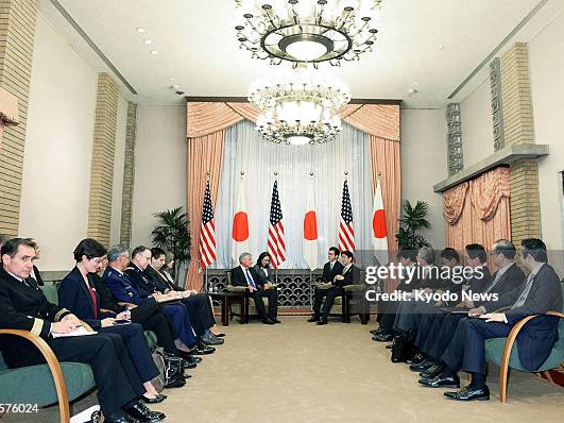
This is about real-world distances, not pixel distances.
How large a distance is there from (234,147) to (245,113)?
0.84m

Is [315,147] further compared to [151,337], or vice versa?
[315,147]

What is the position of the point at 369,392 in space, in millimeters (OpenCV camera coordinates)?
(777, 1614, 4145)

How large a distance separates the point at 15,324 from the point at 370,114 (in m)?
9.37

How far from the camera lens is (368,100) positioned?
11.0 m

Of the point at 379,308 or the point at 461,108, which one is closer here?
the point at 379,308

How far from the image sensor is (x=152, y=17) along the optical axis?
7424mm

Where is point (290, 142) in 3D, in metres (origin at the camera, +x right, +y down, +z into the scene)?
(0.17, -1.32, 8.98)

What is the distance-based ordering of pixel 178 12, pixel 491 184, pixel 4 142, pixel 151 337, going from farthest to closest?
1. pixel 491 184
2. pixel 178 12
3. pixel 4 142
4. pixel 151 337

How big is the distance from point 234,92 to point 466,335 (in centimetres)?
816

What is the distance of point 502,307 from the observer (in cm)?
471

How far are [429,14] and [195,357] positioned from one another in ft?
19.8

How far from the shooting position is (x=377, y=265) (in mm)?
10175

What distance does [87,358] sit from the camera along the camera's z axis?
3178 mm

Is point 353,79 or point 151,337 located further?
point 353,79

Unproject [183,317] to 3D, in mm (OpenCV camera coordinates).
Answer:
(-1169, 1253, 5572)

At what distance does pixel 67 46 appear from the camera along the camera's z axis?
26.9 ft

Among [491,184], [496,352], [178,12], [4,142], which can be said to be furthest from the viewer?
[491,184]

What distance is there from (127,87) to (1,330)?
27.4 ft

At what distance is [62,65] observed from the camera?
26.3 feet

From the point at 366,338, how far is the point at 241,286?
283 centimetres

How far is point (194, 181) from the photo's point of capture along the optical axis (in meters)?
10.8

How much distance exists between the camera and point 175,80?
9.92 m
